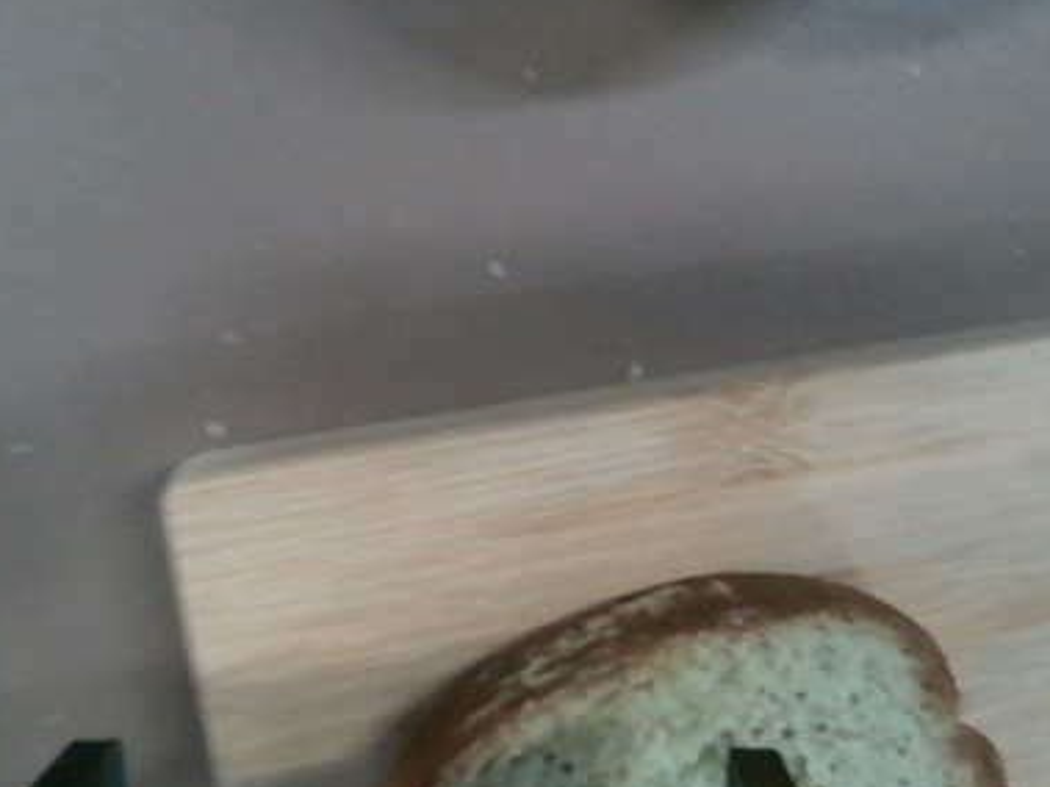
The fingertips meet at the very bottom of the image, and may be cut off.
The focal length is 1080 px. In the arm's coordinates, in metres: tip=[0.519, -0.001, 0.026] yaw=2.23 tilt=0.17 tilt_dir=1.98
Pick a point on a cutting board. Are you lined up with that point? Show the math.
Cutting board: at (444, 550)
Spot straight below the gripper: (430, 756)
Gap right in the image ≈ 0.005 m
Gap up in the image ≈ 0.031 m
Image right, in the arm's axes = (cos(yaw), sin(yaw)) = (cos(2.23), sin(2.23)) = (-0.612, 0.790)
Image up, in the arm's axes = (-sin(yaw), cos(yaw)) = (-0.790, -0.612)
Move = gap right × image right + gap up × image up = 0.005 × (-0.612, 0.790) + 0.031 × (-0.790, -0.612) = (-0.028, -0.015) m
Goal = tip + move = (0.519, -0.001) + (-0.028, -0.015) = (0.491, -0.016) m
Distance to move = √((-0.028)² + (-0.015)²) = 0.032 m
Lined up (within 0.02 m)? 0.032 ≥ 0.02, so no
